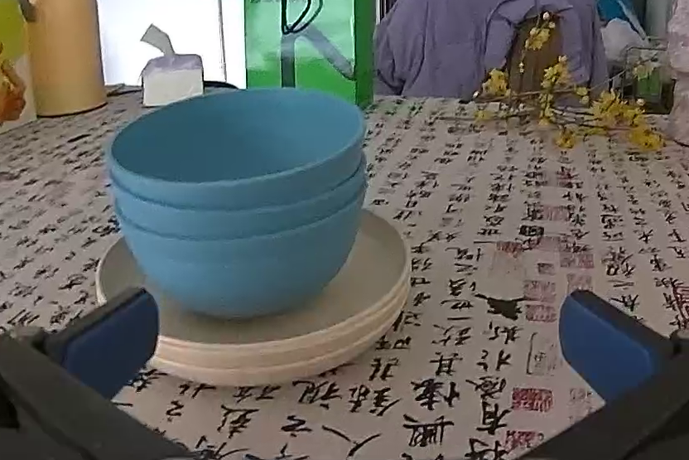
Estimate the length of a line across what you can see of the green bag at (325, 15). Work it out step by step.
Real size ≈ 20.7 cm
Edges: (244, 15), (374, 15)
Apparent size = 374 - 244 = 130 px
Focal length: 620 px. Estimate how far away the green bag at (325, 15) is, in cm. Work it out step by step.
Distance from the camera = focal length * real size / apparent size = 620 * 20.7 / 130 = 98.7 cm
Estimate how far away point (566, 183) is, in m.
0.660
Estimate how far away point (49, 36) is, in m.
0.918
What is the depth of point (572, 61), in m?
1.432
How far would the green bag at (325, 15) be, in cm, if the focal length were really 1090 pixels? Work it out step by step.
Distance from the camera = focal length * real size / apparent size = 1090 * 20.7 / 130 = 173.6 cm
